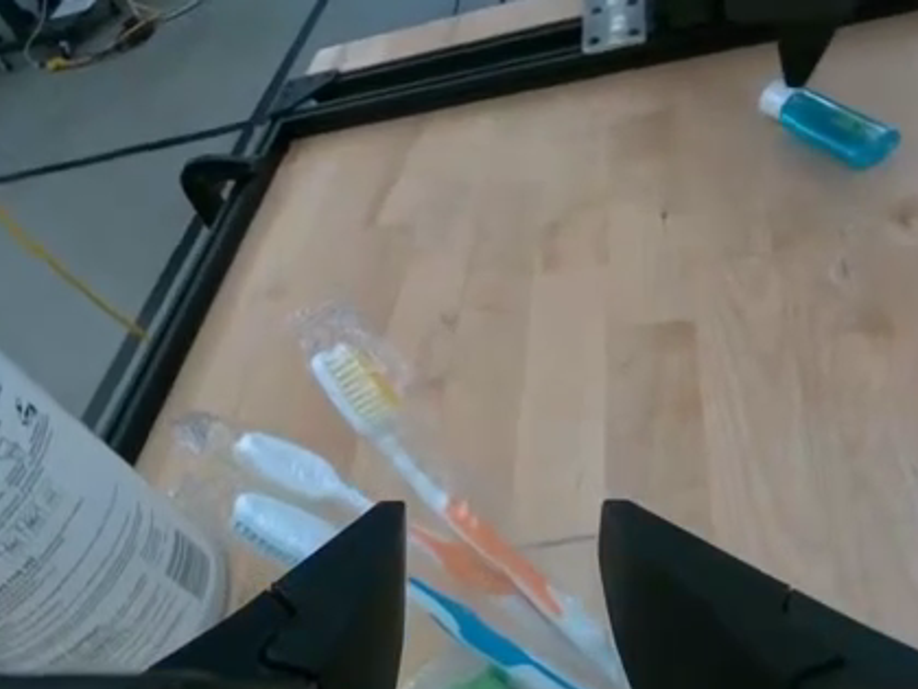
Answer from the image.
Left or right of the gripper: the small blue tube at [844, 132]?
Right, as far as I can tell.

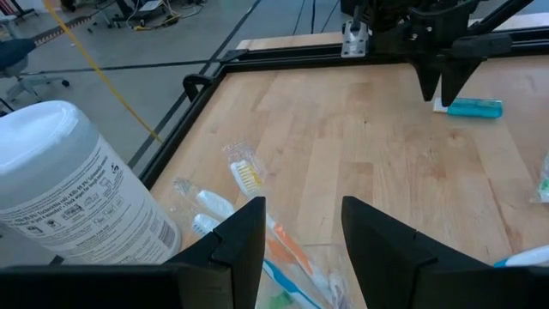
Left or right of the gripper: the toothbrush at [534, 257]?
Right, as far as I can tell.

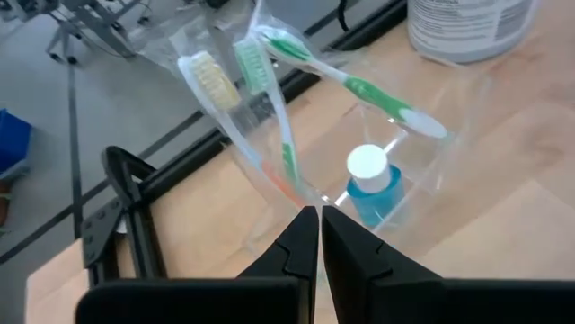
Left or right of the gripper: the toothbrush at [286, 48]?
Left, as far as I can tell.

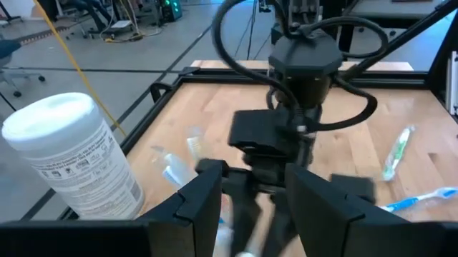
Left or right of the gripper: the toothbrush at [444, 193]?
Right, as far as I can tell.

